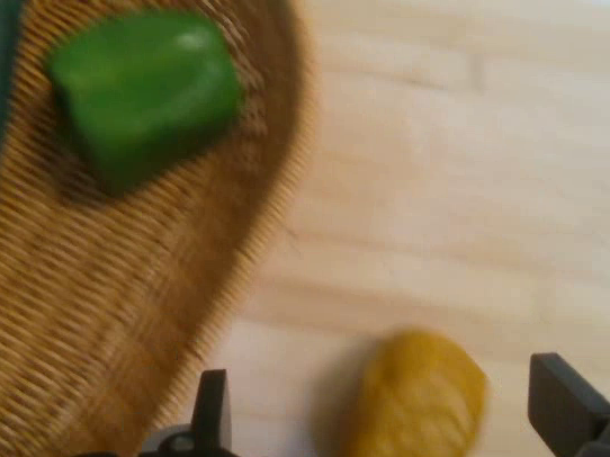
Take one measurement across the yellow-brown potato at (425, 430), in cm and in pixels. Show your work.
Real size ≈ 4.9 cm
Opposite edges: (357, 400), (467, 450)
Apparent size = √((467 - 357)² + (450 - 400)²) = 121 px
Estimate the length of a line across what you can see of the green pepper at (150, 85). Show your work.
Real size ≈ 8.0 cm
Opposite edges: (65, 132), (226, 44)
Apparent size = √((226 - 65)² + (132 - 44)²) = 183 px
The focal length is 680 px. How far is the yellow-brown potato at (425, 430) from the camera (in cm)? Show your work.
Depth = focal length × real size / apparent size = 680 × 4.9 / 121 = 27.5 cm
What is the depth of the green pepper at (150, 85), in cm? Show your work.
Depth = focal length × real size / apparent size = 680 × 8.0 / 183 = 29.7 cm
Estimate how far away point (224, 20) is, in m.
0.344
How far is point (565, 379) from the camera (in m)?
0.153
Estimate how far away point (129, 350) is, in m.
0.326
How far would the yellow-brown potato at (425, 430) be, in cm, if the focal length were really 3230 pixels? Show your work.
Depth = focal length × real size / apparent size = 3230 × 4.9 / 121 = 130.8 cm
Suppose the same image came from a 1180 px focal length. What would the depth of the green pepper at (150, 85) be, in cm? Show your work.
Depth = focal length × real size / apparent size = 1180 × 8.0 / 183 = 51.6 cm
